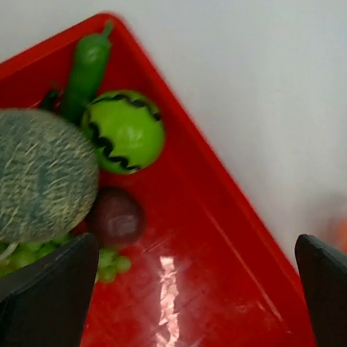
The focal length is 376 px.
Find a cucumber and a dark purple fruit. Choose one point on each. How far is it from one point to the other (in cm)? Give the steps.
Cucumber: pixel (86, 69), depth ≈ 34.5 cm
Dark purple fruit: pixel (116, 215), depth ≈ 35.9 cm
Gap across the image ≈ 13.8 cm
Depth gap = 35.9 - 34.5 = 1.4 cm
Total distance = √(gap across the image² + depth gap²) = √(13.8² + 1.4²) = 13.9 cm
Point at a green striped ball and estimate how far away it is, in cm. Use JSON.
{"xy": [124, 129], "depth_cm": 33.8}
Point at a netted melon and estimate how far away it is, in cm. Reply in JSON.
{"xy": [20, 175], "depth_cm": 26.5}
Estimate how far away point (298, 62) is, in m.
0.485
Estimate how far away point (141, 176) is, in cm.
41.7
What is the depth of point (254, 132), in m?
0.460
